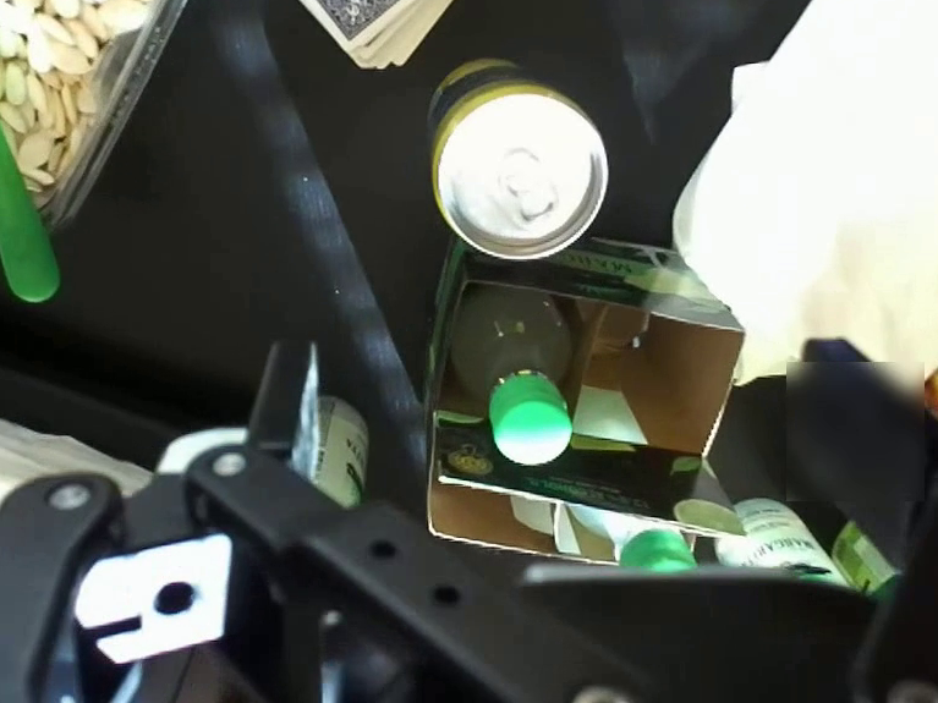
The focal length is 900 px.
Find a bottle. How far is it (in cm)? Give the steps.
Position in the image: (509, 328)
Endpoints: (455, 374), (564, 374)
Span in the image = 564 − 455 = 109 px
Physical span ≈ 4.3 cm
Distance from the camera = focal length × physical span ÷ span in the image = 900 × 4.3 ÷ 109 = 35.5 cm
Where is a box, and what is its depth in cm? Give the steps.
Position in the image: (645, 295)
Endpoints: (424, 399), (724, 401)
Span in the image = √((724 − 424)² + (401 − 399)²) = 300 px
Physical span ≈ 12.0 cm
Distance from the camera = focal length × physical span ÷ span in the image = 900 × 12.0 ÷ 300 = 36.0 cm
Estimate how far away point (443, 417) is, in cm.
36.3
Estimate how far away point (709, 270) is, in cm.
44.1
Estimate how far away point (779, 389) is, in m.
0.467
